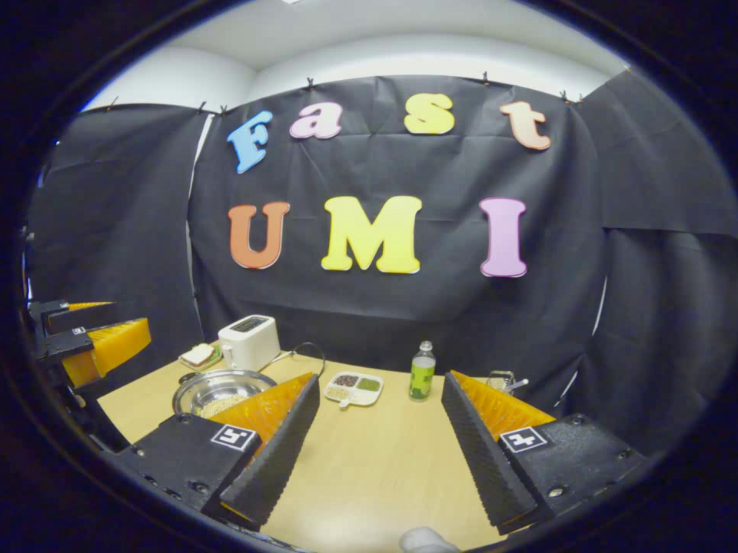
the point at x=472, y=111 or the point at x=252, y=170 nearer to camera the point at x=472, y=111
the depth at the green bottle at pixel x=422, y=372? 58.3 centimeters
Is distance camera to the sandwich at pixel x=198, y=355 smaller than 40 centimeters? no
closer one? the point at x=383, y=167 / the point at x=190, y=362 the point at x=190, y=362
